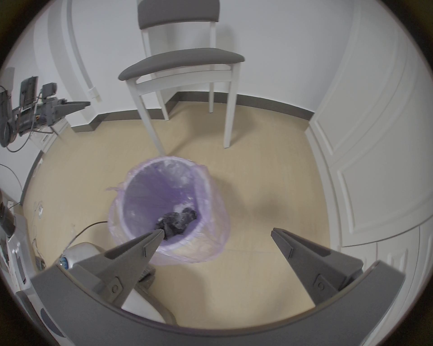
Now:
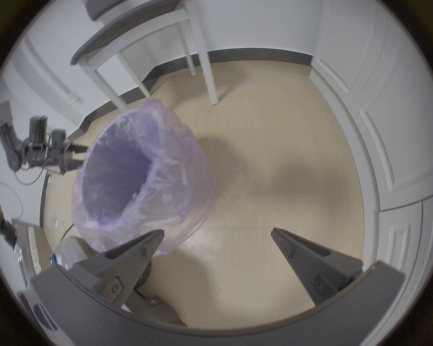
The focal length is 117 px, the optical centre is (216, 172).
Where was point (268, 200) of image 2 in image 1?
[256, 232]
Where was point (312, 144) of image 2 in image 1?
[294, 194]
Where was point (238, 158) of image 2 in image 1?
[239, 198]
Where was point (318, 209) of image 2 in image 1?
hidden
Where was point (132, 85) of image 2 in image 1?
[156, 106]
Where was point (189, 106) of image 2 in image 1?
[204, 143]
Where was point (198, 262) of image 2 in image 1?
[198, 274]
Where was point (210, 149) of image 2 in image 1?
[219, 187]
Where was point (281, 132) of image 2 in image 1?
[273, 182]
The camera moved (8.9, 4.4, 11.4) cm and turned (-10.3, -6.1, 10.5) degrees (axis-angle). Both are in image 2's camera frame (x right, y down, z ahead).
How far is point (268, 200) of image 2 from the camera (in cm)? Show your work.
In image 1: (256, 232)
Lens distortion: too large to triangulate
Estimated depth: about 31.8 cm
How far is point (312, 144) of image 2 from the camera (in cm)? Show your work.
In image 1: (294, 194)
Lens distortion: too large to triangulate
Estimated depth: about 34.7 cm
